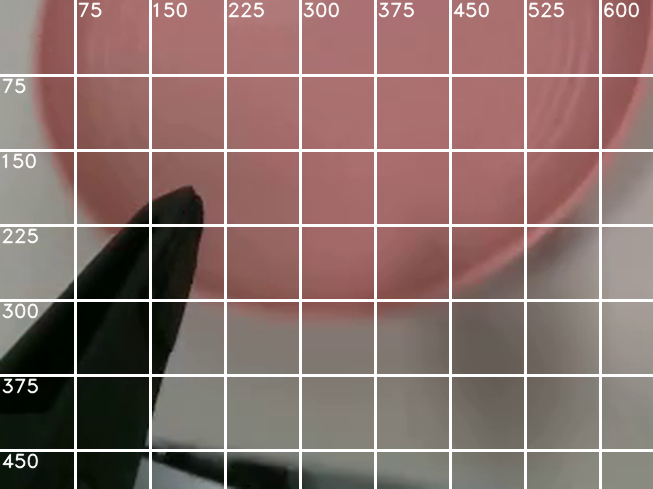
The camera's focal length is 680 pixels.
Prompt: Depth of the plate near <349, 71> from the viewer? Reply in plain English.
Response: The plate near <349, 71> has a depth from the camera of 19.7 cm.

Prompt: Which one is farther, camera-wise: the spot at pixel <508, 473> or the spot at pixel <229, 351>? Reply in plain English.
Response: Of the pair the spot at pixel <508, 473> and the spot at pixel <229, 351>, the one farther out is the spot at pixel <229, 351>.

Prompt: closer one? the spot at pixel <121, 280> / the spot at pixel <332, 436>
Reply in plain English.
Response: Weighing the spot at pixel <121, 280> against the spot at pixel <332, 436> for camera distance, the nearer is the spot at pixel <121, 280>.

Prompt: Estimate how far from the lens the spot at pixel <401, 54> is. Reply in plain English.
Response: The spot at pixel <401, 54> lies at roughly 19.3 cm from the camera.

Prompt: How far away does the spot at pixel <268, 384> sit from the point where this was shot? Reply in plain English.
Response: The spot at pixel <268, 384> appears at a camera distance of 17.9 cm.

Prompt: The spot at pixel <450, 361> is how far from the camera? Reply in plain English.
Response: The depth of the spot at pixel <450, 361> is 16.8 cm.

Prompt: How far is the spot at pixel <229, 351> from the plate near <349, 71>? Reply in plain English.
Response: The direct distance between the spot at pixel <229, 351> and the plate near <349, 71> works out to 8.6 cm.

